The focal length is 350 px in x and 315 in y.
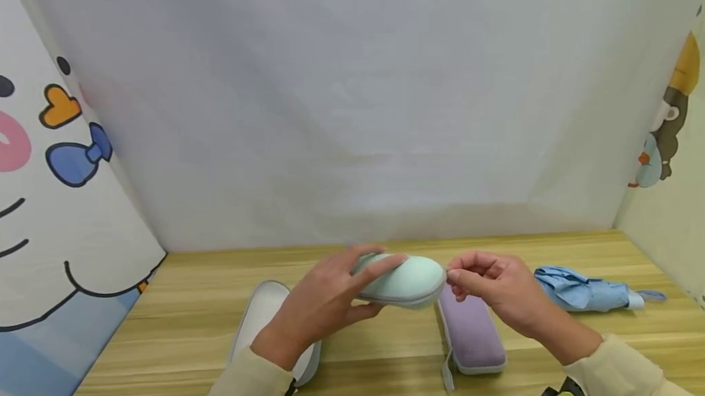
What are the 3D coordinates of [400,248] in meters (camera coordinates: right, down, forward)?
(0.098, 0.113, 0.696)

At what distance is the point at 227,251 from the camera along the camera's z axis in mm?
749

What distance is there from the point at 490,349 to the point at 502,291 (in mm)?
180

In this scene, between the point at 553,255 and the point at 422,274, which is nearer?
the point at 422,274

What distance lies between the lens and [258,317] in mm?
573

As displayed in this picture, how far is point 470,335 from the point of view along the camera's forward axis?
0.498m

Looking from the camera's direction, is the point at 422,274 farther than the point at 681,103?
No

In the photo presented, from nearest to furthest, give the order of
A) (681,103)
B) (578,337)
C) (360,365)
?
(578,337) < (360,365) < (681,103)

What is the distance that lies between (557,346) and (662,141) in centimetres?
54.8

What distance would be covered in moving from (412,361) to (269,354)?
9.91 inches

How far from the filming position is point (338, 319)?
0.388 metres

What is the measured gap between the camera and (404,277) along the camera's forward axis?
0.380m

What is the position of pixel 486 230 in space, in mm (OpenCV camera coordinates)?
(290, 77, 724)

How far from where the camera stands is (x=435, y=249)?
0.676m

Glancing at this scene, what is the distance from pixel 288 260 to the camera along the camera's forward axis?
693 millimetres

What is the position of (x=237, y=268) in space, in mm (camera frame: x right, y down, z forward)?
(-226, 156, 701)

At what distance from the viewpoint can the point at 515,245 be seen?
701mm

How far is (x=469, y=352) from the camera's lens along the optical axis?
470 millimetres

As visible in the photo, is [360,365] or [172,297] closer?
[360,365]

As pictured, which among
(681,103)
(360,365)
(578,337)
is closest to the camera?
(578,337)

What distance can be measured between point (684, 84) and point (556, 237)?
0.372 m

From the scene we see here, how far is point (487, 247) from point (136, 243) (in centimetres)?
69.6

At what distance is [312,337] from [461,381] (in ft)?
0.825
